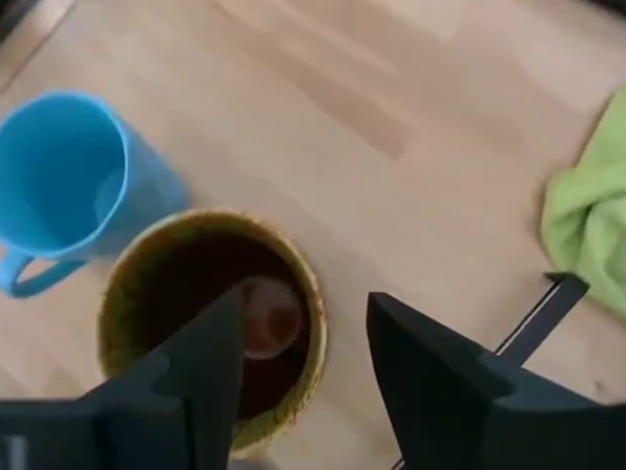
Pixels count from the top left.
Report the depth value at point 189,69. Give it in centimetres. Close to 31.1 centimetres.
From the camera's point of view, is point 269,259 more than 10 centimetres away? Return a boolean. True
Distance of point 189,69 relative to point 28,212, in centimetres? They're about 15.6 centimetres apart.
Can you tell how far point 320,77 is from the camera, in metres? Maybe 0.452 metres.
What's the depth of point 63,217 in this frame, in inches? It's roughly 9.8 inches from the lens.
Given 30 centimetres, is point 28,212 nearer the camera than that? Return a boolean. True
